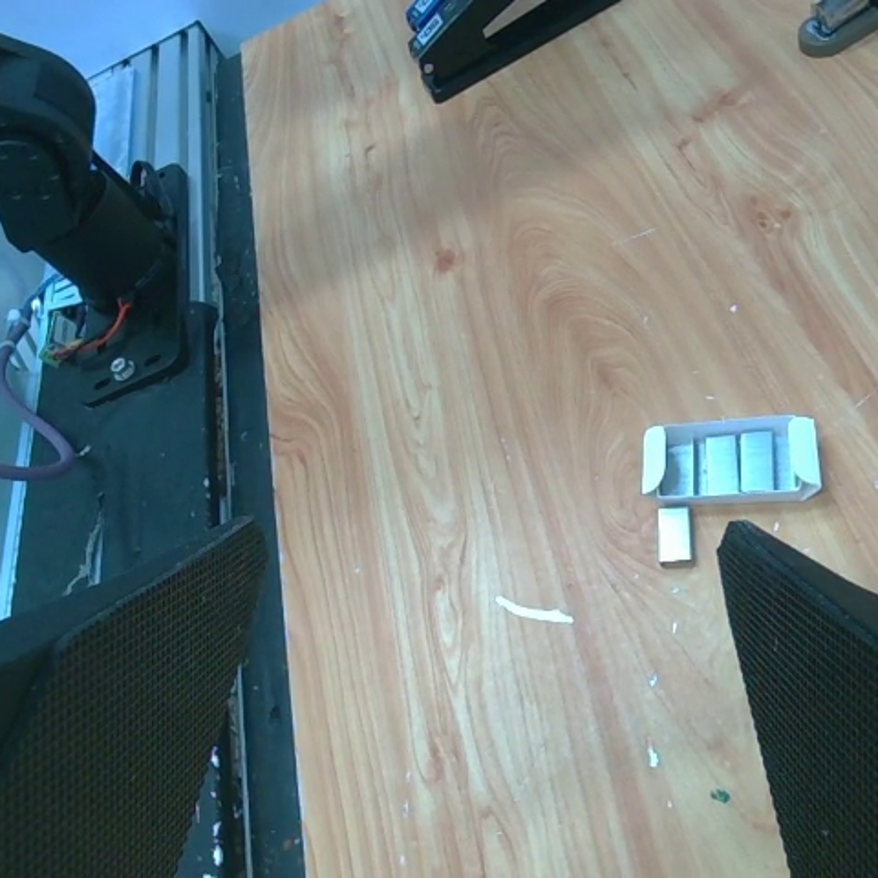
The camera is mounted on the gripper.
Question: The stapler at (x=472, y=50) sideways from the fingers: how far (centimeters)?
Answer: 2.7 cm to the left to line up with the stapler at (x=472, y=50).

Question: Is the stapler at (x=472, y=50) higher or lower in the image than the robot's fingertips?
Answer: In the image, the stapler at (x=472, y=50) appears higher than the robot's fingertips.

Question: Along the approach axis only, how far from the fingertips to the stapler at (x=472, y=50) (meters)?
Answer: Still 0.431 m.

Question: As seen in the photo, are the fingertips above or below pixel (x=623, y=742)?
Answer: In the photo, the fingertips are above pixel (x=623, y=742).

